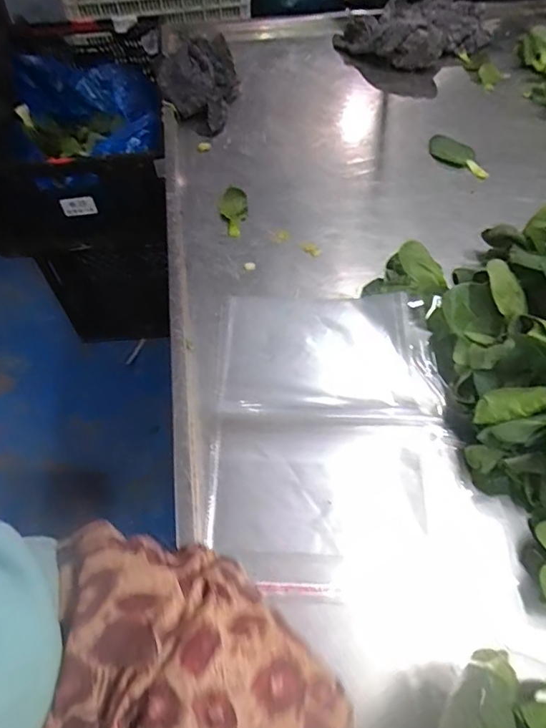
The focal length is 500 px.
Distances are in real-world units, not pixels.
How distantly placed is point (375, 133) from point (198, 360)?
59.4 cm

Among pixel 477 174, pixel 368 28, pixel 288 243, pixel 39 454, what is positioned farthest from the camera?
pixel 39 454

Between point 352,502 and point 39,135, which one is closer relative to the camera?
point 352,502

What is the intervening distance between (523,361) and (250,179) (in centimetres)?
55.9

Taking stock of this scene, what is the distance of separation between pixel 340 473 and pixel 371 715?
0.22 metres

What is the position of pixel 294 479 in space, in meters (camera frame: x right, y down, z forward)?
(0.024, 0.129, 0.563)

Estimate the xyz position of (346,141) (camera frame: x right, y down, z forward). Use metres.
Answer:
(0.137, -0.413, 0.913)

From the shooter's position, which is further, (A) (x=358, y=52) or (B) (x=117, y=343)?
(B) (x=117, y=343)

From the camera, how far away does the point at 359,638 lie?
0.48m

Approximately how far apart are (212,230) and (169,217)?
6.9 cm

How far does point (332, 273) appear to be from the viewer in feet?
2.38

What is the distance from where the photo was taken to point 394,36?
1.00 meters

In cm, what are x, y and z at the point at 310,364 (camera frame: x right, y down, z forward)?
(4.9, 0.1, 64.6)

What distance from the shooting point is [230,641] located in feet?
0.76

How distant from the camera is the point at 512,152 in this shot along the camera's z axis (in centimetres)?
87.2

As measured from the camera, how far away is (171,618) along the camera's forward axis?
22.7 cm

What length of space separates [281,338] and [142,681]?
48.9 cm

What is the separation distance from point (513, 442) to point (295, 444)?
0.23 metres

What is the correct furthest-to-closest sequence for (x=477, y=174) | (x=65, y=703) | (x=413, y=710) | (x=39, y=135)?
1. (x=39, y=135)
2. (x=477, y=174)
3. (x=413, y=710)
4. (x=65, y=703)

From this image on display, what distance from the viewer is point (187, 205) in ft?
2.63

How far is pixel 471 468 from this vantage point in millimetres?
566

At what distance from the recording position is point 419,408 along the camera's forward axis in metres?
0.60

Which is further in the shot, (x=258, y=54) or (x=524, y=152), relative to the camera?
(x=258, y=54)
